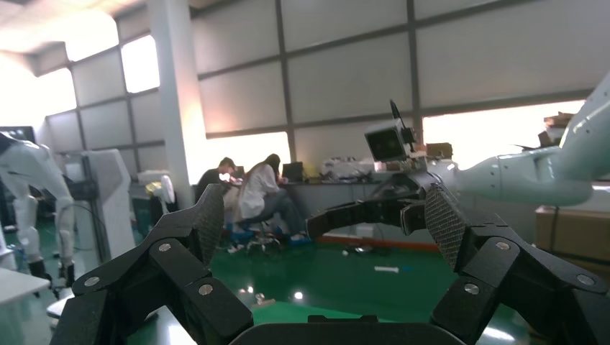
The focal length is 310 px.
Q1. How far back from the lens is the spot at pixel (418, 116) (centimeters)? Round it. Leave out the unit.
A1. 278

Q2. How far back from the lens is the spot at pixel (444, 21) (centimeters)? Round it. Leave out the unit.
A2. 253

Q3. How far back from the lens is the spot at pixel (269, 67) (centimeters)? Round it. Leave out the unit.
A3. 337

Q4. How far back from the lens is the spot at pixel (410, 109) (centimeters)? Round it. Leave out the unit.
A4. 280

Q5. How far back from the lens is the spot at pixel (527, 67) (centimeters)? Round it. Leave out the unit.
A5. 233

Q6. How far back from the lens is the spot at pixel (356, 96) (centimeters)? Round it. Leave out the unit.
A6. 302

